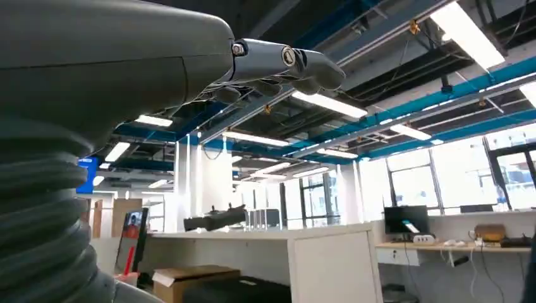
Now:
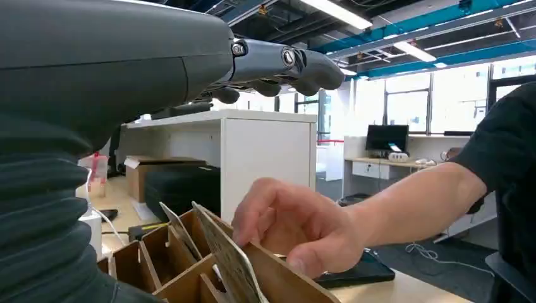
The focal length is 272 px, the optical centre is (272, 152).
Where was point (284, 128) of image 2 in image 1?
[345, 241]
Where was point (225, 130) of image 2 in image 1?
[294, 251]
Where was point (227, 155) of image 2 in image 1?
[298, 278]
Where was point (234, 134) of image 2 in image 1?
[302, 255]
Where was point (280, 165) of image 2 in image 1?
[347, 282]
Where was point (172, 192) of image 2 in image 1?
out of view
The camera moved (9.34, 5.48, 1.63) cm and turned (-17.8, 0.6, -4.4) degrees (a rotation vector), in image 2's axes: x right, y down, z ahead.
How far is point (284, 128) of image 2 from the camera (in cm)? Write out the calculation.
Match in image 1: (345, 241)
Lens distortion: small
Corrected for the turn = (345, 241) rotated by (17.8, -0.6, 4.4) degrees = (335, 158)
Parallax in x = 335 - 284 = 51 px
Pixels from centre = 335 - 272 = 63 px
Depth = (focal length * move right - pixels from centre * move ahead) / parallax = (272 * 9.34 - 63 * 1.63) / 51 = (2540.48 - 102.69) / 51 = 2437.79 / 51 = 47.8 cm
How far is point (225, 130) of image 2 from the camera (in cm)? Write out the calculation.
Match in image 1: (294, 251)
Lens distortion: small
Corrected for the turn = (294, 251) rotated by (17.8, -0.6, 4.4) degrees = (286, 164)
Parallax in x = 286 - 225 = 61 px
Pixels from centre = 286 - 272 = 14 px
Depth = (focal length * move right - pixels from centre * move ahead) / parallax = (272 * 9.34 - 14 * 1.63) / 61 = (2540.48 - 22.82) / 61 = 2517.66 / 61 = 41.3 cm
